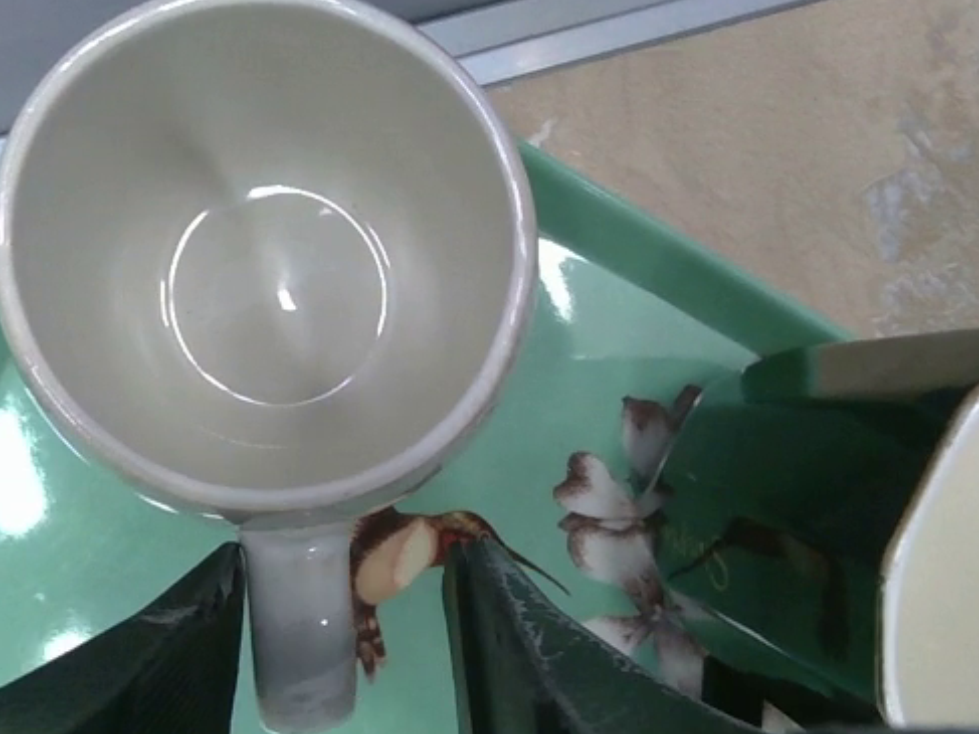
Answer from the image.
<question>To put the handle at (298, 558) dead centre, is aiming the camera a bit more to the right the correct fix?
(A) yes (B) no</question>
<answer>(B) no</answer>
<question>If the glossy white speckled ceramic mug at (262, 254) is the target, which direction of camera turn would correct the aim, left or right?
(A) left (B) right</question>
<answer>(A) left</answer>
